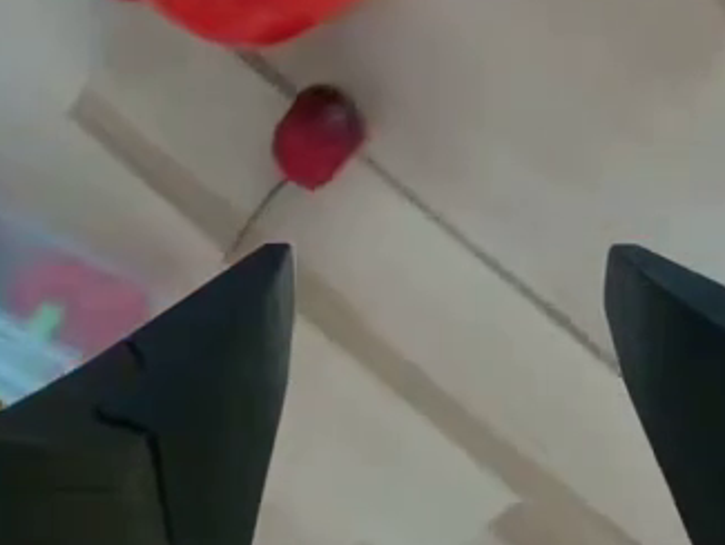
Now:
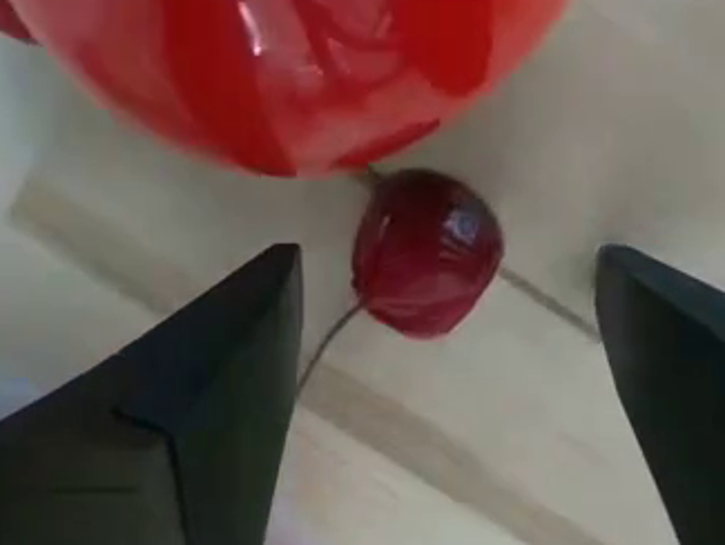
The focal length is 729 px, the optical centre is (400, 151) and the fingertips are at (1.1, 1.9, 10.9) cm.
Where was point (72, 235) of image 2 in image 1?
[107, 130]
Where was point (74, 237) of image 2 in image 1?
[109, 133]
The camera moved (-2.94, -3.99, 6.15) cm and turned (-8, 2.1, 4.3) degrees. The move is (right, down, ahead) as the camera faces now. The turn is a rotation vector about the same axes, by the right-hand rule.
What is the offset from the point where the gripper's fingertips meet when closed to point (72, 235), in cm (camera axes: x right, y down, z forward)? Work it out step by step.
Match in image 1: (107, 130)
Lens distortion: small
Without the rotation = (107, 130) rotated by (8, -2.1, -4.3) degrees = (67, 50)
Shift in y = 50 - 235 = -185 px
Pixels from centre = 50 - 151 = -101 px
Depth = (focal length · move down - pixels from centre · move ahead) / shift = (729 · (-3.99) - (-101) · 6.15) / (-185) = (-2908.71 - (-621.15)) / (-185) = -2287.56 / (-185) = 12.4 cm
Right of the camera = (x - centre x) · depth / focal length = (72 - 400) · 12.4 / 729 = -5.6 cm
Down from the camera = (y - centre y) · depth / focal length = (235 - 151) · 12.4 / 729 = 1.4 cm
Offset = (right, down, depth) - fingertips = (-5.6, 1.4, 12.4) - (1.1, 1.9, 10.9) = (-6.7, -0.5, 1.5) cm
Would the fingertips close on that exact spot? no
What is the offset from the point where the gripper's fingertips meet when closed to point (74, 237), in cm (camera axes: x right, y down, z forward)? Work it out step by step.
Match in image 1: (109, 133)
Lens distortion: small
Without the rotation = (109, 133) rotated by (8, -2.1, -4.3) degrees = (70, 53)
Shift in y = 53 - 237 = -184 px
Pixels from centre = 53 - 151 = -98 px
Depth = (focal length · move down - pixels from centre · move ahead) / shift = (729 · (-3.99) - (-98) · 6.15) / (-184) = (-2908.71 - (-602.7)) / (-184) = -2306.01 / (-184) = 12.5 cm
Right of the camera = (x - centre x) · depth / focal length = (74 - 400) · 12.5 / 729 = -5.6 cm
Down from the camera = (y - centre y) · depth / focal length = (237 - 151) · 12.5 / 729 = 1.5 cm
Offset = (right, down, depth) - fingertips = (-5.6, 1.5, 12.5) - (1.1, 1.9, 10.9) = (-6.7, -0.4, 1.6) cm
Would the fingertips close on that exact spot? no
